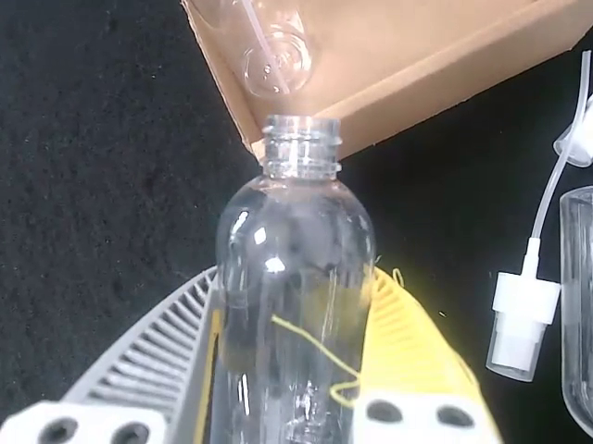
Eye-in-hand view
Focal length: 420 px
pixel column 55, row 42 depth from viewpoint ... 289 mm
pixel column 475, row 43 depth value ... 156 mm
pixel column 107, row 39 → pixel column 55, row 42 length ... 41 mm
